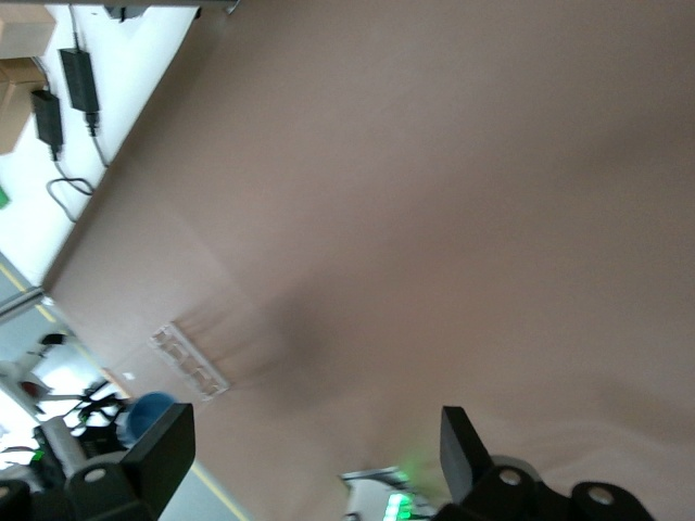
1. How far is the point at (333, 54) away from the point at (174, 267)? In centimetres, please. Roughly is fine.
Roughly 63 centimetres in a straight line.
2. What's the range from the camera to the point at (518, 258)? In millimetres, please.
I'd estimate 622 millimetres.
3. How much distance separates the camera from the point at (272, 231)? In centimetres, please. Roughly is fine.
80 centimetres or so.
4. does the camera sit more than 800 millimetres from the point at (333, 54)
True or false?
False.
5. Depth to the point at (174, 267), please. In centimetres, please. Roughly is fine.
Roughly 98 centimetres from the viewpoint.
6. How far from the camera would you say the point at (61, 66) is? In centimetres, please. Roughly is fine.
Close to 83 centimetres.
